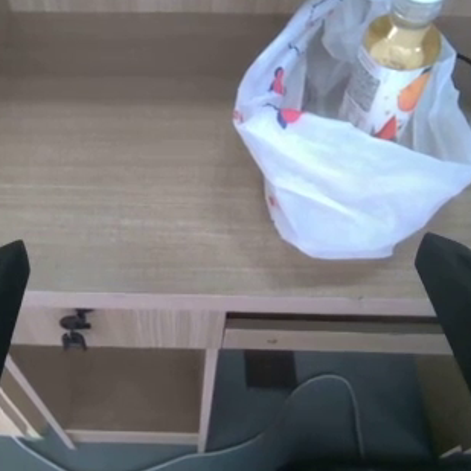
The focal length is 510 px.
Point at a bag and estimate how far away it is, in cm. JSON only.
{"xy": [358, 188], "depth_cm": 42.5}
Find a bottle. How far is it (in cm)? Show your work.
Position in the image: (398, 52)
Edge pixels: (361, 46), (430, 72)
Span in the image = sqrt((430 - 361)^2 + (72 - 46)^2) = 74 px
Real span: about 6.5 cm
Distance = focal length * real span / span in the image = 510 * 6.5 / 74 = 44.8 cm
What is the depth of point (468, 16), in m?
0.716
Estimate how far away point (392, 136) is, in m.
0.518
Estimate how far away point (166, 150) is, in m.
0.566
